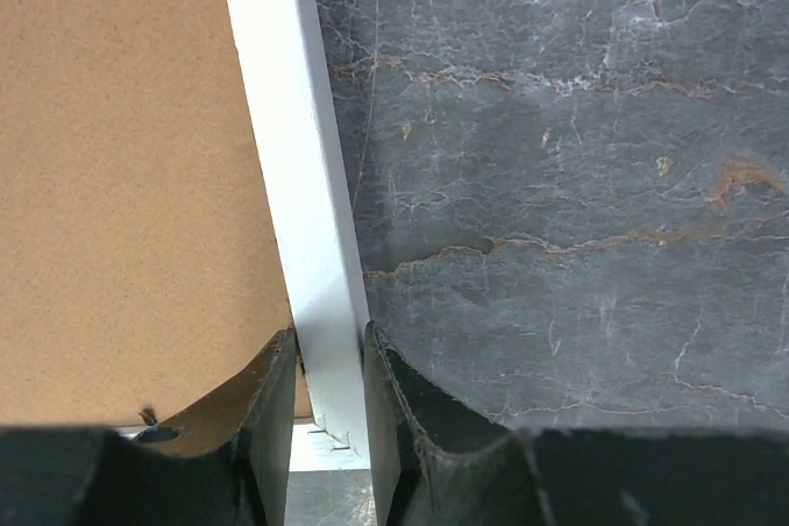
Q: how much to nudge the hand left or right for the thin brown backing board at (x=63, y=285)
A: 9.8 centimetres left
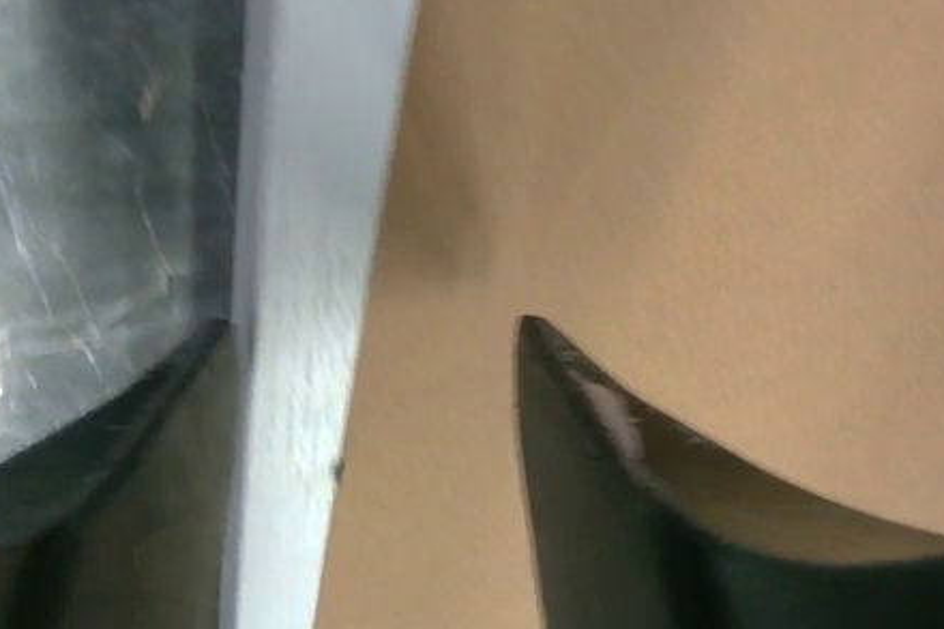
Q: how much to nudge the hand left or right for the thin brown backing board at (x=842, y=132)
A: 8.2 centimetres right
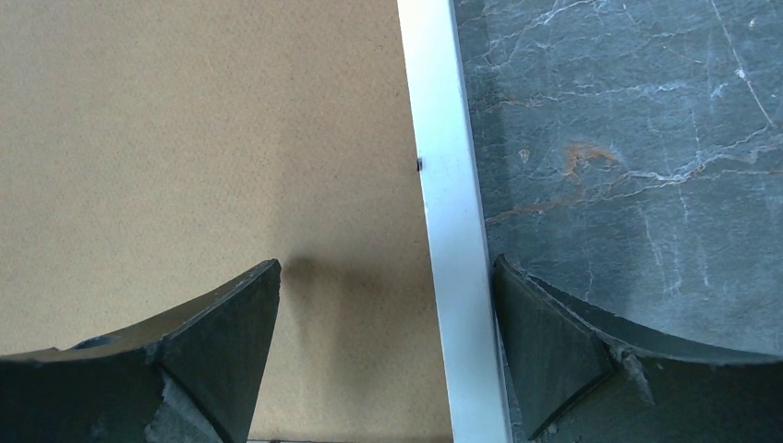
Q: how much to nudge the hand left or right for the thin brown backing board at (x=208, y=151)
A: 7.6 centimetres left
